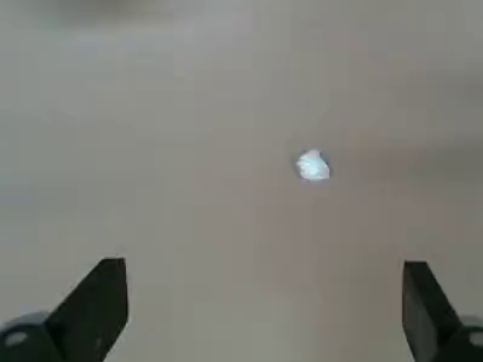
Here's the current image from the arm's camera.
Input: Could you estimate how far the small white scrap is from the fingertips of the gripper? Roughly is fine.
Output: ~37 centimeters
